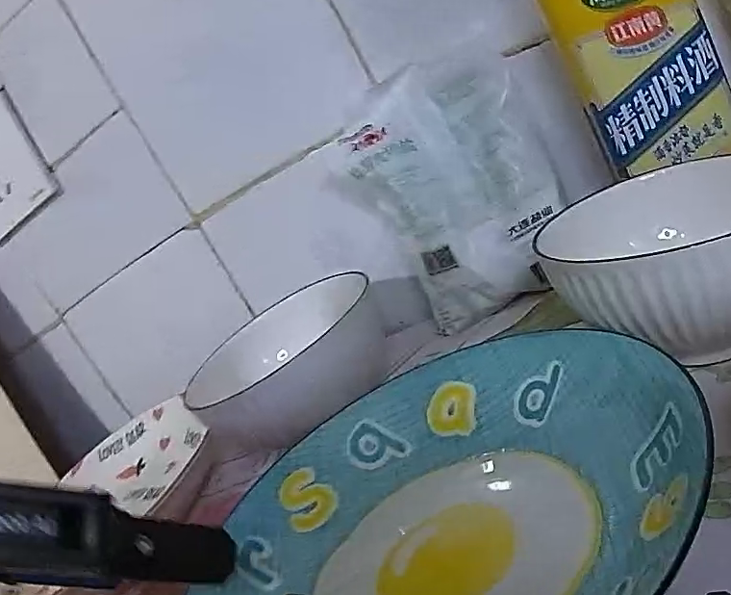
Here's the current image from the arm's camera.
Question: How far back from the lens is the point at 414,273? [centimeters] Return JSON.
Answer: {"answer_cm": 41.6}

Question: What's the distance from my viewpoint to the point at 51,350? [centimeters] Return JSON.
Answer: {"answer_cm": 55.2}

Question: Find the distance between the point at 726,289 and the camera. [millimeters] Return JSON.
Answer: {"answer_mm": 214}

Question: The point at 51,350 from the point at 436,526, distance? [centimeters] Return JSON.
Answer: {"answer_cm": 41.5}

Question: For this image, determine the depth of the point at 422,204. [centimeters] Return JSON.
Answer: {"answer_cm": 38.6}

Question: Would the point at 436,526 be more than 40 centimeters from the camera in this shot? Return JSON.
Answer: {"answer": false}

